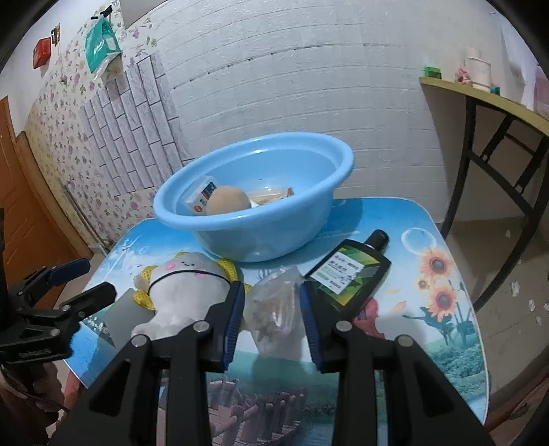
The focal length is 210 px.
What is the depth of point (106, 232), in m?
1.220
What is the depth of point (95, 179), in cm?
90.3
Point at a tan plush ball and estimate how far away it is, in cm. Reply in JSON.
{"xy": [227, 199], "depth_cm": 18.8}
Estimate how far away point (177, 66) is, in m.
0.519
